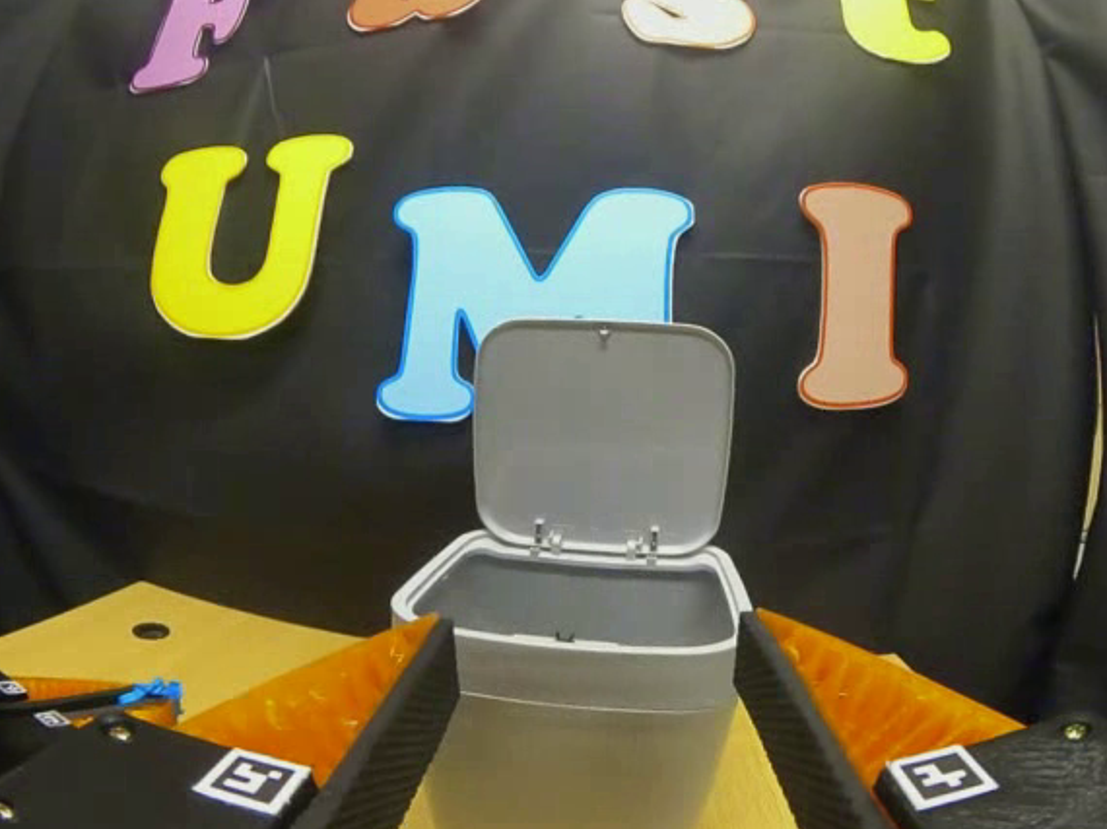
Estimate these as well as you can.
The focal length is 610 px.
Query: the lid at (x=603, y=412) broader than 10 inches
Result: No.
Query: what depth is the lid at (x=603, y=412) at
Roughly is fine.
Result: That's 45 centimeters.
